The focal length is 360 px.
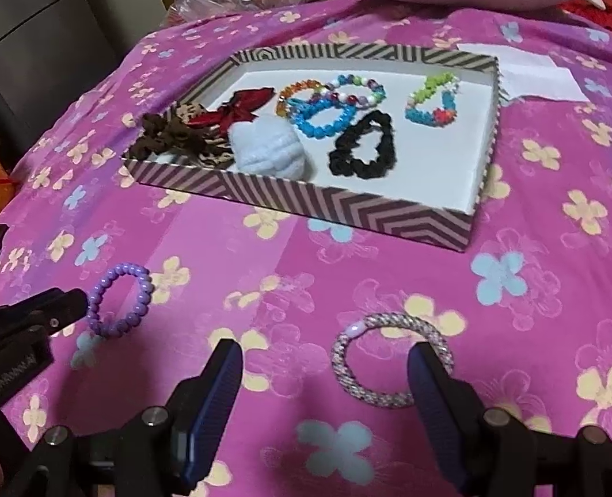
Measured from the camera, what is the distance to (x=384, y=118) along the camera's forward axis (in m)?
0.27

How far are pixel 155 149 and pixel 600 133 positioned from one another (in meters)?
0.41

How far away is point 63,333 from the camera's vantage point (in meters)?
0.25

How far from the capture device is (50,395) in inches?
8.41

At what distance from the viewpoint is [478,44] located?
0.36 m

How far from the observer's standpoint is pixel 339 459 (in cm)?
15.2

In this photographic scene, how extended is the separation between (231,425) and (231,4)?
3.229ft

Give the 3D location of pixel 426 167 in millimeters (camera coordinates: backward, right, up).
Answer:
(-253, 92, 62)

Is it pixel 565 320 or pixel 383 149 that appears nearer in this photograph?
pixel 565 320

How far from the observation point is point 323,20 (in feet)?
1.68

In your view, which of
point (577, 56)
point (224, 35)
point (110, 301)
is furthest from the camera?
point (224, 35)

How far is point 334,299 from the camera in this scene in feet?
0.69

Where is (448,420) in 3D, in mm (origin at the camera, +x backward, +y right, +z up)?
(-76, 36, -43)

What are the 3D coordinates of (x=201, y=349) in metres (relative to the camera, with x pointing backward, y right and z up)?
(-0.210, -0.066, -0.063)

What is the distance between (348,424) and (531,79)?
372 millimetres

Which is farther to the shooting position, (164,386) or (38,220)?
(38,220)

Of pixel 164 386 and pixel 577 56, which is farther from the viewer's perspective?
pixel 577 56

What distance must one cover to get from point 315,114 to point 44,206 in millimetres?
387

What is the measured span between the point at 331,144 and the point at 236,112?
4.30 inches

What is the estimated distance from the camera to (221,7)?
764mm

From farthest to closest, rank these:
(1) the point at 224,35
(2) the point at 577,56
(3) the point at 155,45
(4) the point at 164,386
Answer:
1. (3) the point at 155,45
2. (1) the point at 224,35
3. (2) the point at 577,56
4. (4) the point at 164,386

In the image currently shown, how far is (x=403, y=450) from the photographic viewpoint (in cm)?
14.7

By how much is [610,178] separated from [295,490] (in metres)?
0.32
